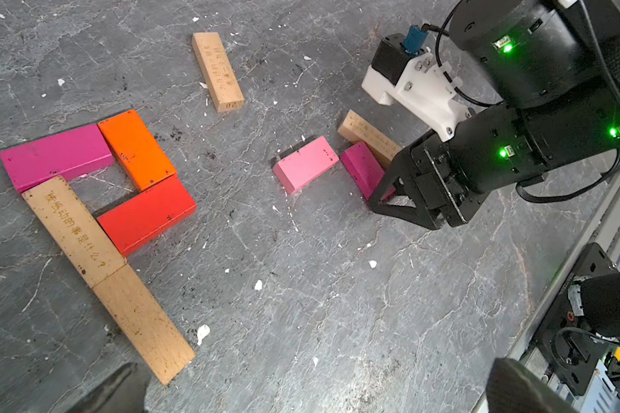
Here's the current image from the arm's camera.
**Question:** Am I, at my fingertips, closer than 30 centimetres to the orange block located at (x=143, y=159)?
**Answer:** Yes

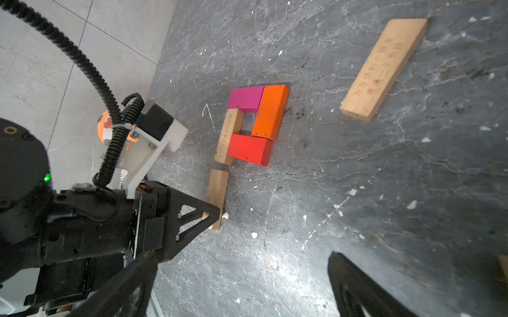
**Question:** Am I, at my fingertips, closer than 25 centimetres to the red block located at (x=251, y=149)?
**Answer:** Yes

